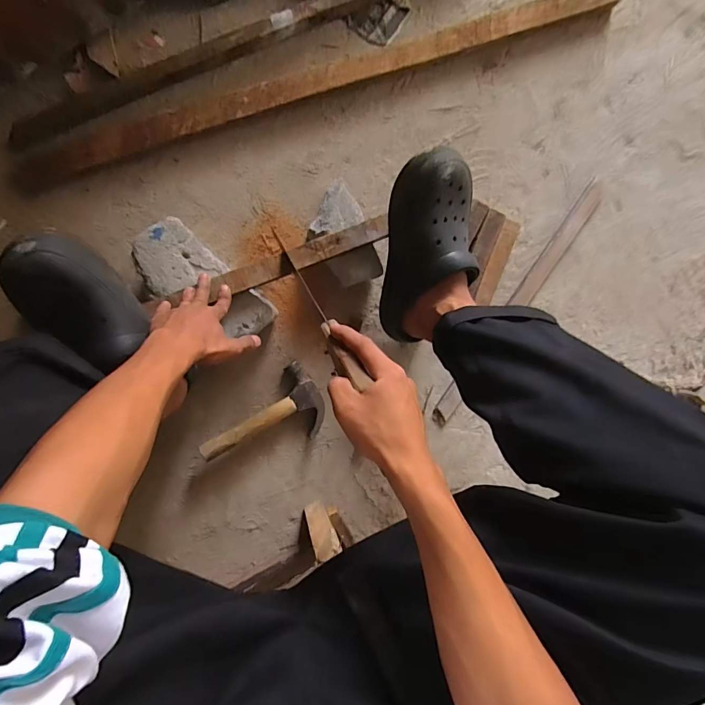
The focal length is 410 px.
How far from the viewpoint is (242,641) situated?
1.089ft

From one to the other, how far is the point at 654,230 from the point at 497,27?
17.51 inches

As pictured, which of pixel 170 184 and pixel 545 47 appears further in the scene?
pixel 545 47

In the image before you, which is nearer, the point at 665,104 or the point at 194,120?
the point at 194,120

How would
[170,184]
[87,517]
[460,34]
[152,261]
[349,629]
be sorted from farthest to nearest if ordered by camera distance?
[460,34] > [170,184] > [152,261] > [349,629] > [87,517]

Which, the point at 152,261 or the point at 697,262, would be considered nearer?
the point at 152,261

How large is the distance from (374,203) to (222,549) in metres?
0.638

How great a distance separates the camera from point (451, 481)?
2.477 ft

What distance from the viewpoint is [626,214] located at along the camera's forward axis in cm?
79.9

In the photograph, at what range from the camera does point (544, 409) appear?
15.92 inches

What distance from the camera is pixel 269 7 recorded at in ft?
2.228

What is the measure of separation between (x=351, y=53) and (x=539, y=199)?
15.39 inches

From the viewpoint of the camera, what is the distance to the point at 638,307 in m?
0.807

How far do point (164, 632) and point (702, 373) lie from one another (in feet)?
3.201

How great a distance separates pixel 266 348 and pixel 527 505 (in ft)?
1.485

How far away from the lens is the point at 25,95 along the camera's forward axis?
587 millimetres

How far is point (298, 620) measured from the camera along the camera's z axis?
0.361 m

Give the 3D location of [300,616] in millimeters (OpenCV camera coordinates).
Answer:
(-51, 254, 364)

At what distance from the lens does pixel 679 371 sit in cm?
82.0

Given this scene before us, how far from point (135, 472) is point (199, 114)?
0.573 m

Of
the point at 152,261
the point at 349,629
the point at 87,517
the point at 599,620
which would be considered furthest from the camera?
the point at 152,261

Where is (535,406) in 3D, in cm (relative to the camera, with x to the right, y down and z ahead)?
(17.6, 5.6, 41.4)

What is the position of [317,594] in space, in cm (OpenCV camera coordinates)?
(-3.6, 24.2, 38.1)
